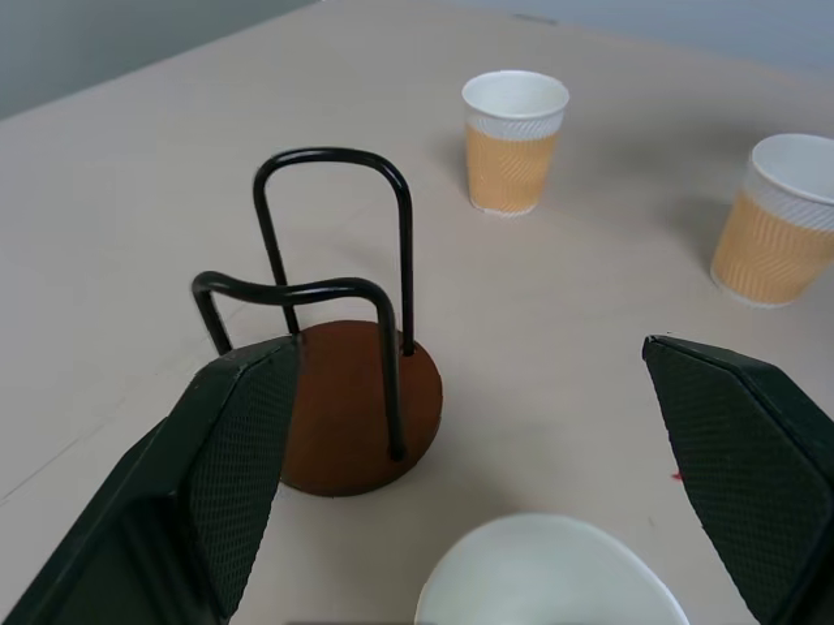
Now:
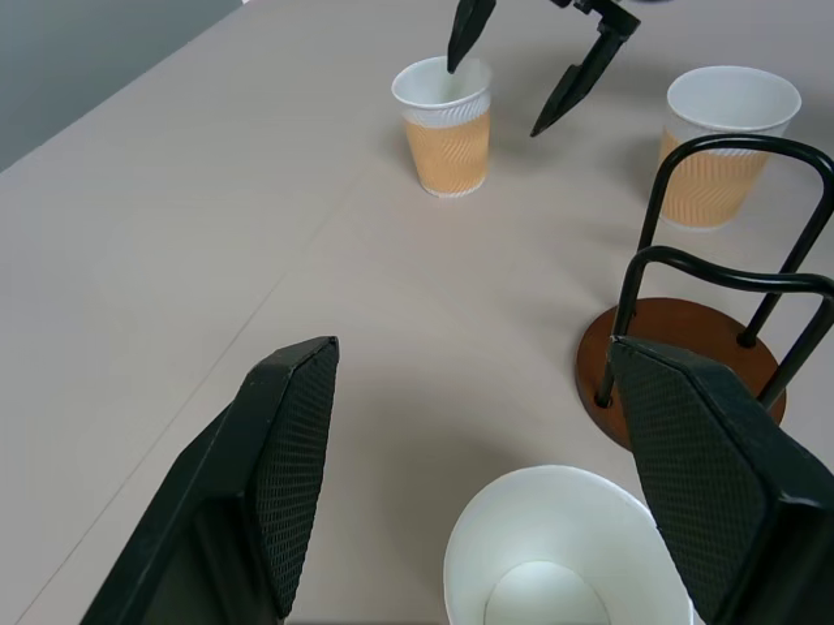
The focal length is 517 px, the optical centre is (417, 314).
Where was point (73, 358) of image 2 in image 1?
[69, 295]
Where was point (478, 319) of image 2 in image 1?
[502, 347]
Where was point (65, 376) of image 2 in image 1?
[55, 312]
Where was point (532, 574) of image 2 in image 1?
out of view
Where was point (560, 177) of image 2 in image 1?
[616, 220]
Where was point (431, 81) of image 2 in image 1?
[505, 90]
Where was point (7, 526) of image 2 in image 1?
out of view
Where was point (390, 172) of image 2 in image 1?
[438, 178]
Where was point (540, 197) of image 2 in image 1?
[590, 235]
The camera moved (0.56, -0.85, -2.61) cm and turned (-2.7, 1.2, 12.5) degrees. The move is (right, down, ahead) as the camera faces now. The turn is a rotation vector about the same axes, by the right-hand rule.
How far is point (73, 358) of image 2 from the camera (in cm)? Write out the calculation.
Same point in image 1: (69, 295)
Lens distortion: small
Corrected for the turn = (69, 295) rotated by (2.7, -1.2, -12.5) degrees = (55, 348)
Disparity in x = 55 - 73 = -18 px
Pixels from centre = 55 - 417 = -362 px
Depth = (focal length × move right - pixels from centre × move ahead) / disparity = (517 × 0.56 - (-362) × (-2.61)) / (-18) = (289.52 - 944.82) / (-18) = -655.3 / (-18) = 36.4 cm
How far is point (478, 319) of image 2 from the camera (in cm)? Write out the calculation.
Same point in image 1: (502, 347)
Lens distortion: small
Corrected for the turn = (502, 347) rotated by (2.7, -1.2, -12.5) degrees = (493, 305)
Disparity in x = 493 - 478 = 15 px
Pixels from centre = 493 - 417 = 76 px
Depth = (focal length × move right - pixels from centre × move ahead) / disparity = (517 × 0.56 - 76 × (-2.61)) / 15 = (289.52 - (-198.36)) / 15 = 487.88 / 15 = 32.5 cm
